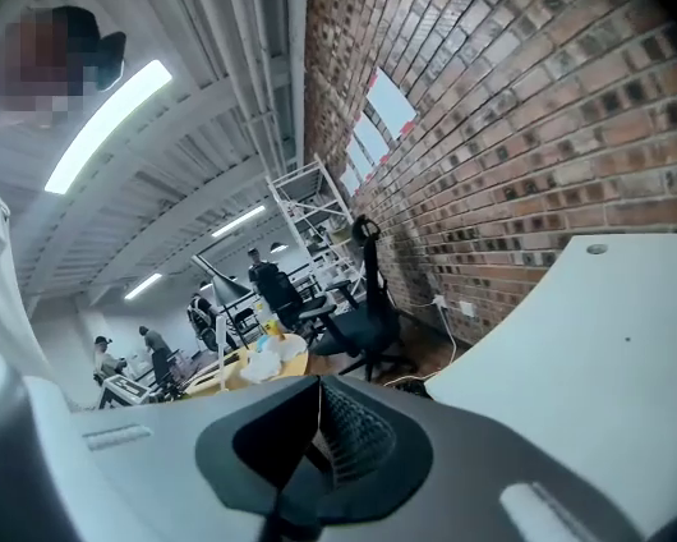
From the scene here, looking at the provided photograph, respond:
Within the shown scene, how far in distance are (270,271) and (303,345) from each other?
2.136 meters

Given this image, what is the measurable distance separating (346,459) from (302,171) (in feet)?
7.867

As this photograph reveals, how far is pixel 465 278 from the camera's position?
3.062 ft

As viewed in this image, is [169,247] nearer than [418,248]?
No

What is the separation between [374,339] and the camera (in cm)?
115.4

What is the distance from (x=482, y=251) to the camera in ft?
2.487

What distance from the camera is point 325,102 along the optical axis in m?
1.240

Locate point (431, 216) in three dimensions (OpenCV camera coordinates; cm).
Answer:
(49.8, -29.2, 97.8)

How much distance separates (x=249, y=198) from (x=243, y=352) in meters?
3.780

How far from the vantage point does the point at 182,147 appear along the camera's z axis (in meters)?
1.785

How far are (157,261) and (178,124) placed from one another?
348.7 cm

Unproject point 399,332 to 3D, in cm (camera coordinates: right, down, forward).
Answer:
(40.3, 40.3, 120.8)

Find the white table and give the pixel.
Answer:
(625,367)

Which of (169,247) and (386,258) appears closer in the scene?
(386,258)

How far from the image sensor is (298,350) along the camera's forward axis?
0.641m

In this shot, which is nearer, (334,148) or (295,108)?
(334,148)

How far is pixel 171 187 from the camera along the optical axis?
7.477ft

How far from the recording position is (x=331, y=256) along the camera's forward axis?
2.187 metres
